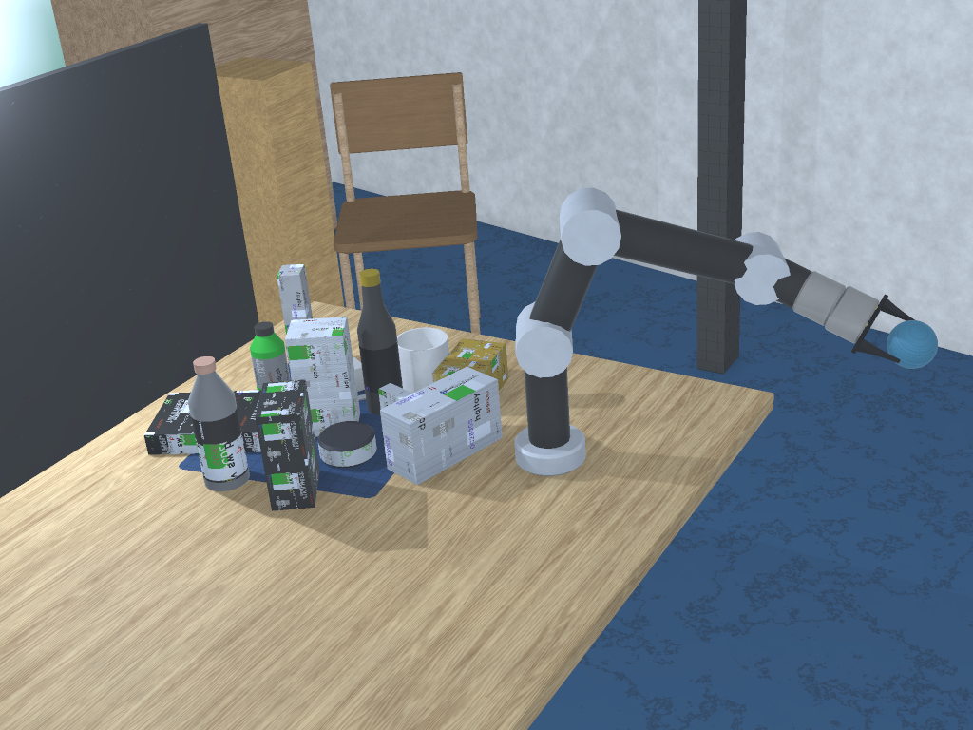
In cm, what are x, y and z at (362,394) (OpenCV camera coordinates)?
(-20.0, 4.8, 202.5)

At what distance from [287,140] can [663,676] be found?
2.14 m

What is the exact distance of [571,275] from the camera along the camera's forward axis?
5.445 ft

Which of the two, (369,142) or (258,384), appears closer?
(258,384)

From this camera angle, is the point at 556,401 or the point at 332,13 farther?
the point at 332,13

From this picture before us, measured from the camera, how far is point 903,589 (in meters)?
2.87

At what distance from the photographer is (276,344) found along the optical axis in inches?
79.79

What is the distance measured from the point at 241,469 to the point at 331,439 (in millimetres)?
136

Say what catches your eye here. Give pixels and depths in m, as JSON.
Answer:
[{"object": "box", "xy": [441, 424], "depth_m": 1.784}, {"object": "bottle", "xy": [268, 355], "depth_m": 2.022}]

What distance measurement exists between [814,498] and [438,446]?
171.2cm

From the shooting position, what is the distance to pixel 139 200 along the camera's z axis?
218.2 centimetres

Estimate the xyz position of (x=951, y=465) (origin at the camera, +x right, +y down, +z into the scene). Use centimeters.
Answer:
(122.8, 26.5, 331.5)

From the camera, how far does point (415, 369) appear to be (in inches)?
78.85

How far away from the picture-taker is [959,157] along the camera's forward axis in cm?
362.8

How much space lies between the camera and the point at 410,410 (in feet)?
5.83

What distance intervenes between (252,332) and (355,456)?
752 mm

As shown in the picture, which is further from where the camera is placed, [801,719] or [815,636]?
[815,636]

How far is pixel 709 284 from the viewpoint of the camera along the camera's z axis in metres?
3.74
